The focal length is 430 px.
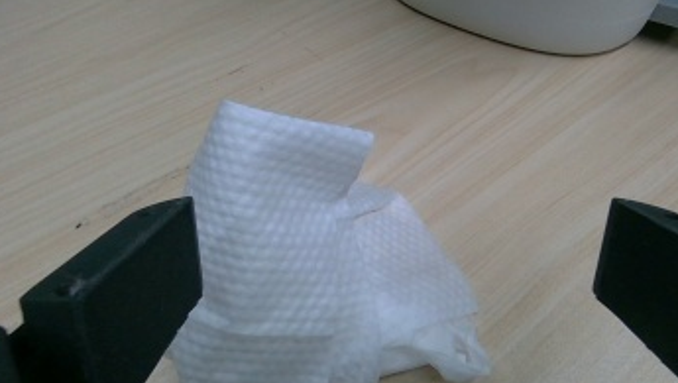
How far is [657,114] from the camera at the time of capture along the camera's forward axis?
0.205 metres

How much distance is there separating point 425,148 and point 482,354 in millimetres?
101

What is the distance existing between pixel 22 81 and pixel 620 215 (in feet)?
1.068

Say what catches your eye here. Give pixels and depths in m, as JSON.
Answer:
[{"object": "crumpled paper towel", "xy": [307, 281], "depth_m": 0.129}]

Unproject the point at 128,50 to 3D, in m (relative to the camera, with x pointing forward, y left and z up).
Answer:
(0.284, 0.138, 0.093)

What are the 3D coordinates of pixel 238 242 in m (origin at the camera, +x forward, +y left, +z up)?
(0.119, 0.027, -0.014)

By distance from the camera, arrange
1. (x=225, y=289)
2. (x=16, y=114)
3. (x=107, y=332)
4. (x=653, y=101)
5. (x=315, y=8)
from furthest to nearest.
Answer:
1. (x=315, y=8)
2. (x=16, y=114)
3. (x=653, y=101)
4. (x=225, y=289)
5. (x=107, y=332)

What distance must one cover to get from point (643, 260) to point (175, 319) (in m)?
0.090

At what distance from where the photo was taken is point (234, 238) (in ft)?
0.391

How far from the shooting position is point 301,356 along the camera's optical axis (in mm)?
131

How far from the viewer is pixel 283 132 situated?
0.382 ft

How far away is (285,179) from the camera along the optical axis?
123 mm

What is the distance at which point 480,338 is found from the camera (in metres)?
0.147

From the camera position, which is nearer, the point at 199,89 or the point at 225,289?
the point at 225,289

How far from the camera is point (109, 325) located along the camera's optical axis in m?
0.064

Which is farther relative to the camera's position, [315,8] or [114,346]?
[315,8]

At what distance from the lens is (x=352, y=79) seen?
0.798 feet

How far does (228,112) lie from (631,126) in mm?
194
